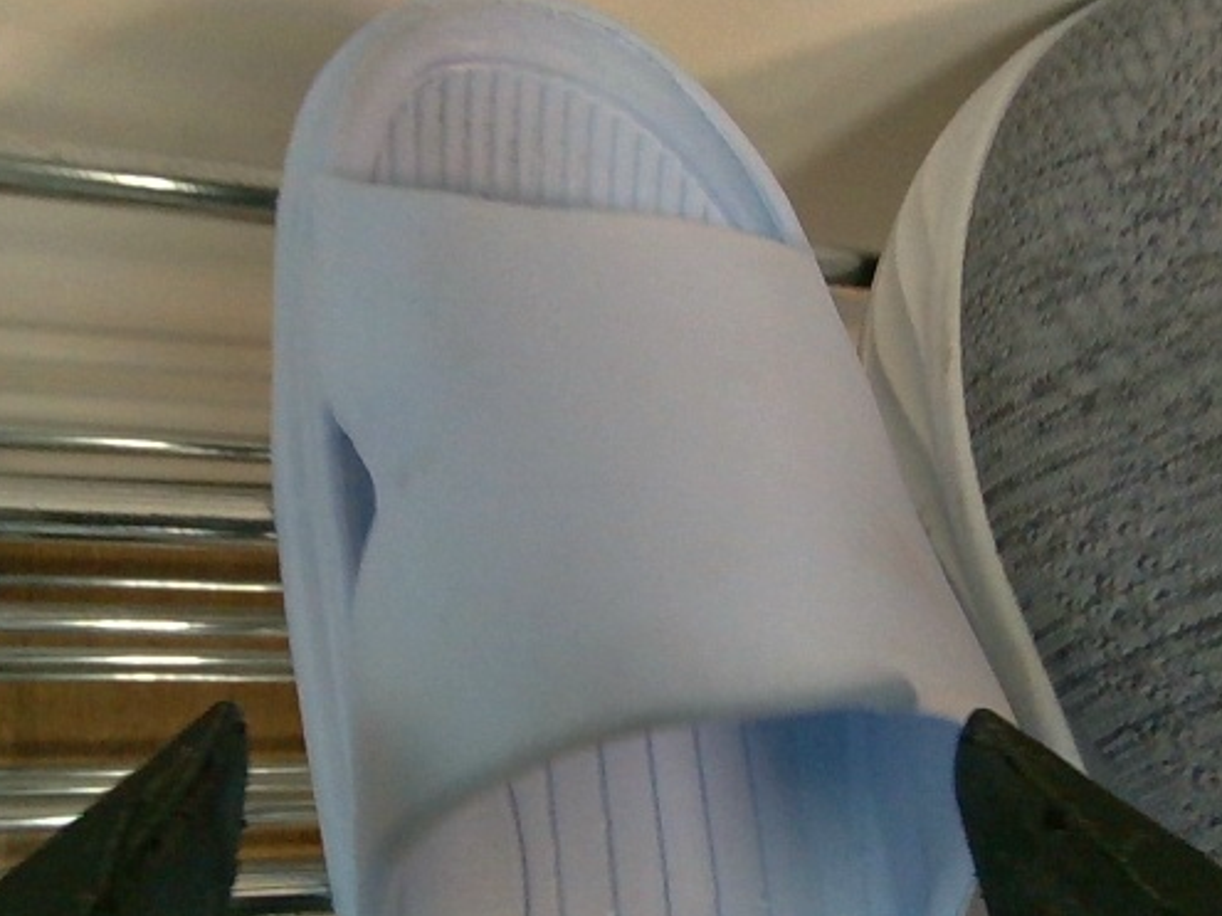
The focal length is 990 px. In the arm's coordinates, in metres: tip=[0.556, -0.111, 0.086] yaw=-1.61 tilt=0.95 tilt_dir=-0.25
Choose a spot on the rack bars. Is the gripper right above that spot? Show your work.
Rack bars: at (1, 171)
Spot straight below the gripper: (582, 742)
Offset right in the image ≈ -0.082 m
Offset up in the image ≈ 0.093 m
Image right, in the arm's axes = (cos(yaw), sin(yaw)) = (cos(-1.61), sin(-1.61)) = (-0.039, -0.999)
Image up, in the arm's axes = (-sin(yaw), cos(yaw)) = (0.999, -0.039)
Move = offset right × image right + offset up × image up = -0.082 × (-0.039, -0.999) + 0.093 × (0.999, -0.039) = (0.096, 0.078) m
Target = tip + move = (0.556, -0.111) + (0.096, 0.078) = (0.652, -0.033) m
Length of the move = √(0.096² + 0.078²) = 0.124 m
Lined up (within 0.02 m)? 0.124 ≥ 0.02, so no
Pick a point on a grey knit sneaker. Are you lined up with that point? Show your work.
Grey knit sneaker: at (1141, 403)
Spot straight below the gripper: (582, 742)
Offset right in the image ≈ 0.097 m
Offset up in the image ≈ 0.059 m
Image right, in the arm's axes = (cos(yaw), sin(yaw)) = (cos(-1.61), sin(-1.61)) = (-0.039, -0.999)
Image up, in the arm's axes = (-sin(yaw), cos(yaw)) = (0.999, -0.039)
Move = offset right × image right + offset up × image up = 0.097 × (-0.039, -0.999) + 0.059 × (0.999, -0.039) = (0.055, -0.099) m
Target = tip + move = (0.556, -0.111) + (0.055, -0.099) = (0.611, -0.210) m
Length of the move = √(0.055² + (-0.099)²) = 0.113 m
Lined up (within 0.02 m)? 0.113 ≥ 0.02, so no
